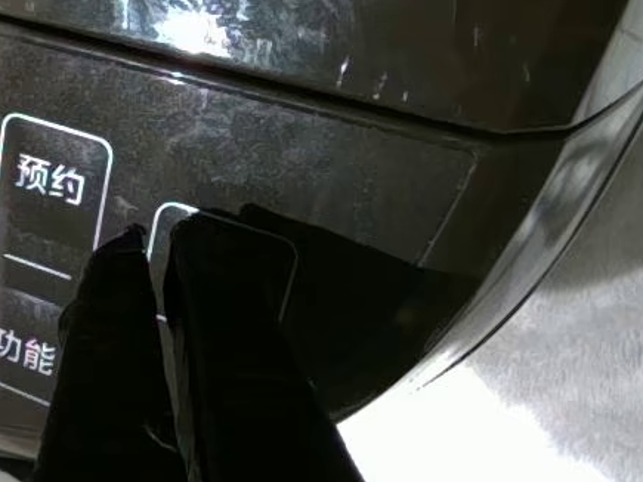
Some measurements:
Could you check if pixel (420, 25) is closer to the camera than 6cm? no
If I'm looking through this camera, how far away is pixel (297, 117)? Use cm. around 13.4cm
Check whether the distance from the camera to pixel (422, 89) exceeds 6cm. yes
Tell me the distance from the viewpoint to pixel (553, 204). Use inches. around 5.8in
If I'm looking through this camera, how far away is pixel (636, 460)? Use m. around 0.302m
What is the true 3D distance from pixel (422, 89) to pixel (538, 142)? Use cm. around 1.6cm
